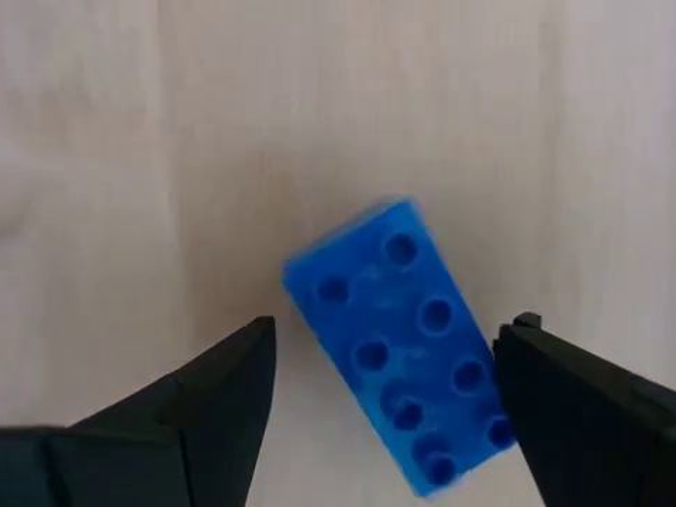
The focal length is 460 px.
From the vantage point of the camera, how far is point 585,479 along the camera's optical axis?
72 millimetres

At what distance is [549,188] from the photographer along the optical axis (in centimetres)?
11.4

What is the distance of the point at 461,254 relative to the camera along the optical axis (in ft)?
0.373

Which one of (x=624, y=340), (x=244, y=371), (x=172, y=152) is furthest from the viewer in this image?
(x=624, y=340)

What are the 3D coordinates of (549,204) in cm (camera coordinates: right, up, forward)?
(5.3, 1.2, 11.5)

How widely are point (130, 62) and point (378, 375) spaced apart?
8.6cm

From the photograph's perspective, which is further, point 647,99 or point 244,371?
point 647,99

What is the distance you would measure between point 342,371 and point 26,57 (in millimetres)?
95

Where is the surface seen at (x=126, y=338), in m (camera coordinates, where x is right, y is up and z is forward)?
(-0.050, -0.020, 0.106)

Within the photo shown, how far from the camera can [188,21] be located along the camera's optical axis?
0.324 feet

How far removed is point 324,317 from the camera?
9.6 centimetres

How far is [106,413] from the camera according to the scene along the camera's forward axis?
61mm

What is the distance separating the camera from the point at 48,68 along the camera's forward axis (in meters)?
0.096

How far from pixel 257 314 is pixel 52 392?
5.1cm

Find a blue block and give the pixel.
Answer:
(404,362)

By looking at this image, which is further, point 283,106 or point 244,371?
point 283,106

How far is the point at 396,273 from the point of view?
9.5 cm
